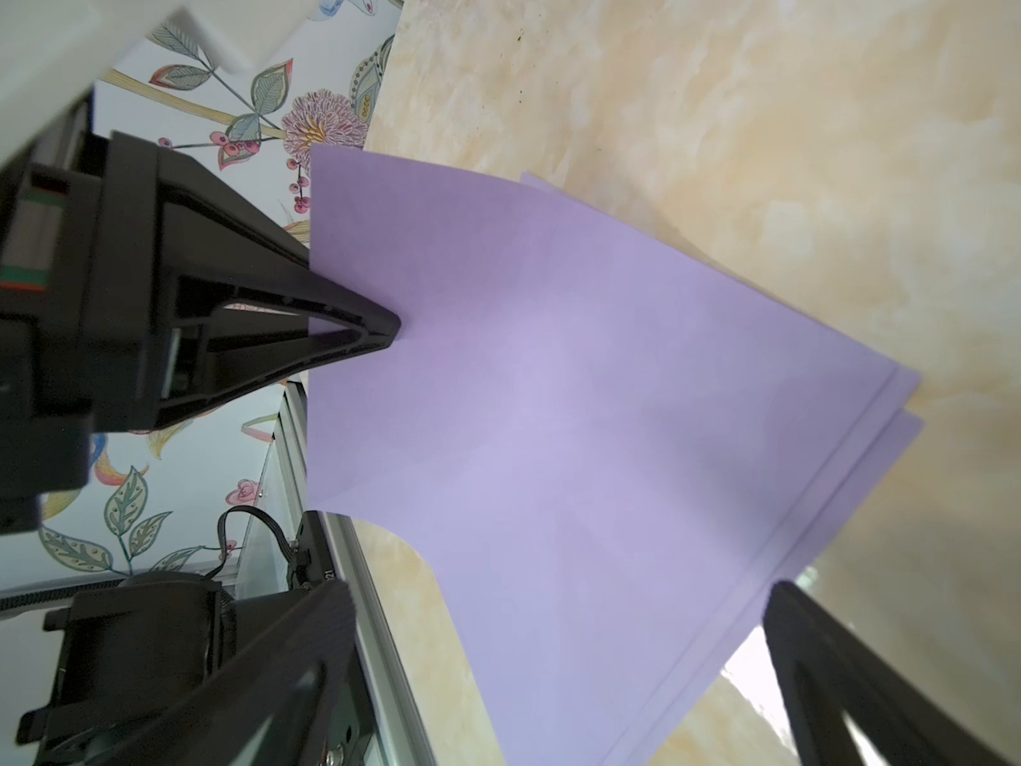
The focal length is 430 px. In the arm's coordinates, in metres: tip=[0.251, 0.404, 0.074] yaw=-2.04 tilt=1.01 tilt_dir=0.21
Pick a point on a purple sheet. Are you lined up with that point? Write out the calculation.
Purple sheet: pixel (618, 440)
Where the gripper would land if lowered vertically: (562, 613)
Error right in the picture ≈ -0.028 m (as if seen from straight overhead; perspective puts the point's pixel right of the landing spot)
Error up in the picture ≈ 0.042 m
Picture right, in the arm's axes = (cos(yaw), sin(yaw)) = (cos(-2.04), sin(-2.04)) = (-0.452, -0.892)
Picture up, in the arm's axes = (-sin(yaw), cos(yaw)) = (0.892, -0.452)
Move = error right * picture right + error up * picture up = -0.028 * (-0.452, -0.892) + 0.042 * (0.892, -0.452) = (0.050, 0.006) m
Goal = tip + move = (0.251, 0.404) + (0.050, 0.006) = (0.301, 0.410) m
Length of the move = sqrt(0.050^2 + 0.006^2) = 0.050 m
Lined up (within 0.02 m)? 0.050 >= 0.02, so no
